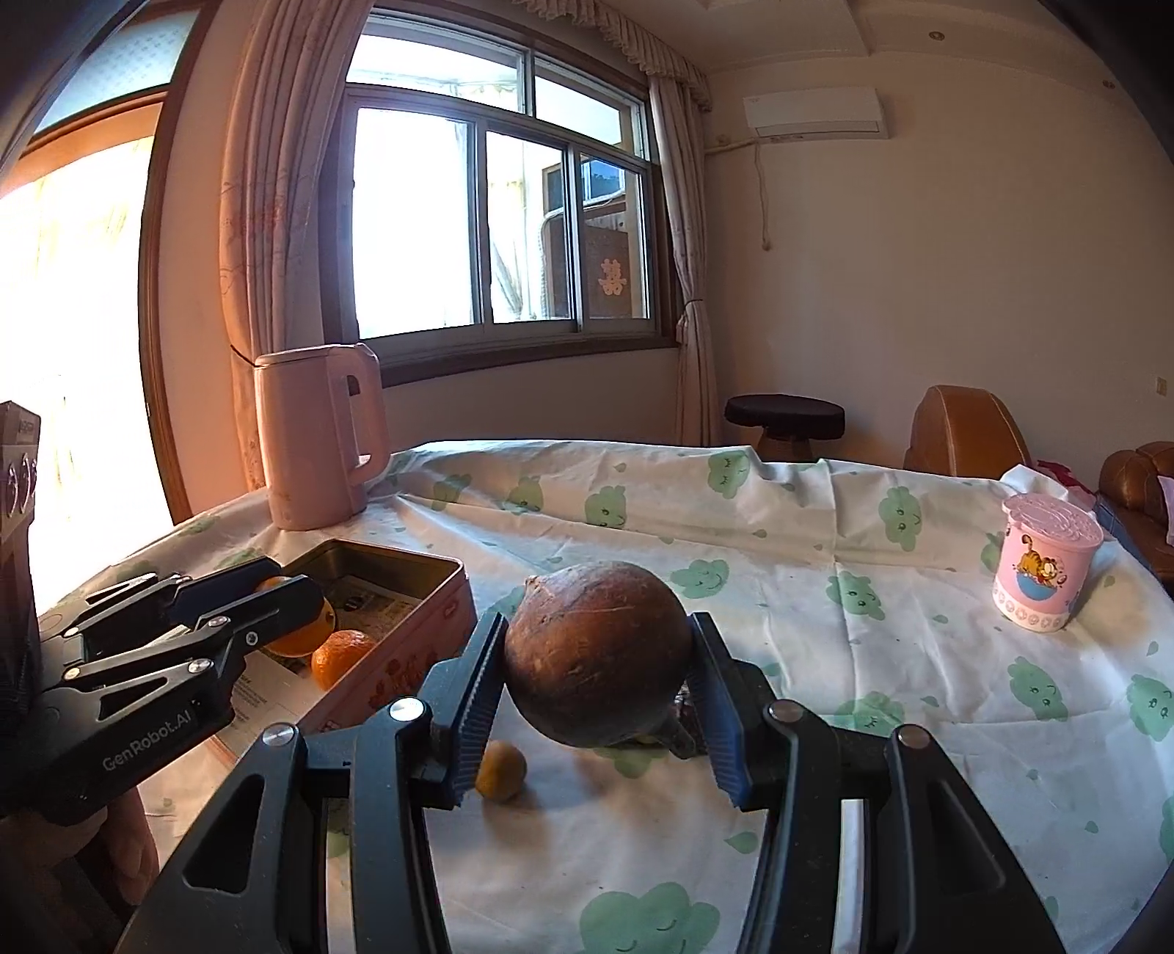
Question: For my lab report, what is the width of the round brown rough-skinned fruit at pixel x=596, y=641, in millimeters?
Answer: 43mm

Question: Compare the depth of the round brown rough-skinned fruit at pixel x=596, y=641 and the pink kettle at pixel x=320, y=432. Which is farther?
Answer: the pink kettle

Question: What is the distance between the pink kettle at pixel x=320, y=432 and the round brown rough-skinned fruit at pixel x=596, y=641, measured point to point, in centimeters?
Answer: 49.4cm

